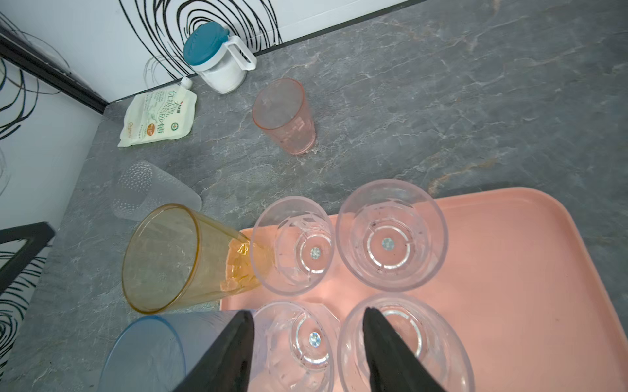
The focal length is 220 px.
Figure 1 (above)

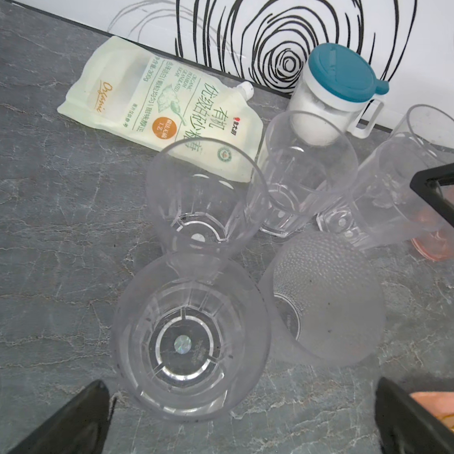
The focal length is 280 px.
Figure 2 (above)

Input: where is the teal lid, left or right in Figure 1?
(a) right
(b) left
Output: b
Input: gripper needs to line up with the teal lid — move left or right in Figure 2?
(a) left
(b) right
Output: b
